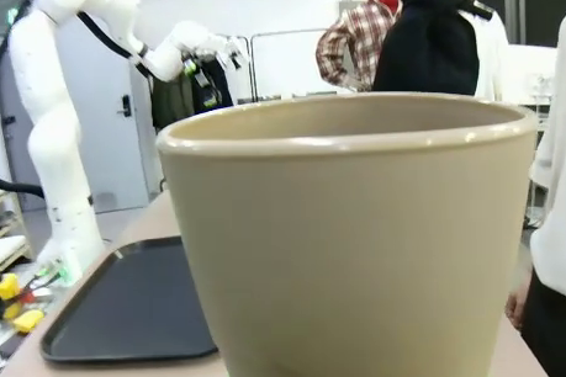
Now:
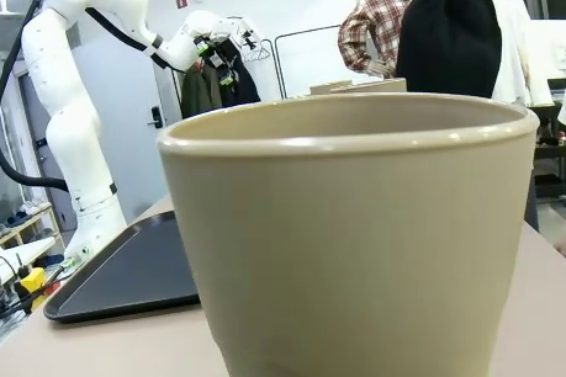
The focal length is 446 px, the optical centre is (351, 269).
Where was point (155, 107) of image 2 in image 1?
[125, 99]
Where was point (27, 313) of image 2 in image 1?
[1, 320]
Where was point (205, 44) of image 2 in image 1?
[192, 63]
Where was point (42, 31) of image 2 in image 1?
[31, 34]
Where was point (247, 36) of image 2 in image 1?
[233, 56]
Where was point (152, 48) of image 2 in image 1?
[137, 57]
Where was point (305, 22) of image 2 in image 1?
[285, 23]
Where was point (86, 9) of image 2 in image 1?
[78, 13]
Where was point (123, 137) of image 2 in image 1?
[92, 123]
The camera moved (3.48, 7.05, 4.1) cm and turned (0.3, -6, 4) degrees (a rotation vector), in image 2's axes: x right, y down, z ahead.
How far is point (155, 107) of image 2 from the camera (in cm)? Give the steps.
Same point in image 1: (125, 99)
Lens distortion: too large to triangulate
Depth by eye ≈ 363.2 cm
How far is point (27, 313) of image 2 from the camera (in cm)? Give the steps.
Same point in image 1: (1, 320)
Lens distortion: too large to triangulate
Depth by eye ≈ 81.9 cm
